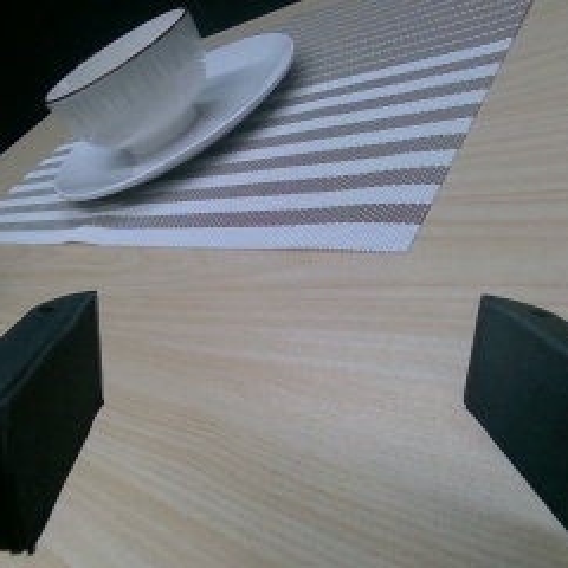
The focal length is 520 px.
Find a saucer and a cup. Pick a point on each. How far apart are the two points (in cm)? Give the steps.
Saucer: pixel (100, 171), depth ≈ 38.7 cm
Cup: pixel (121, 100), depth ≈ 31.4 cm
Difference across the image ≈ 4.2 cm
Depth difference = 38.7 − 31.4 = 7.3 cm
Straight-line distance = √(difference across the image² + depth difference²) = √(4.2² + 7.3²) = 8.4 cm
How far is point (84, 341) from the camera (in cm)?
8.8
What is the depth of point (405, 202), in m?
0.197
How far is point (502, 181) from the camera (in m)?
0.179
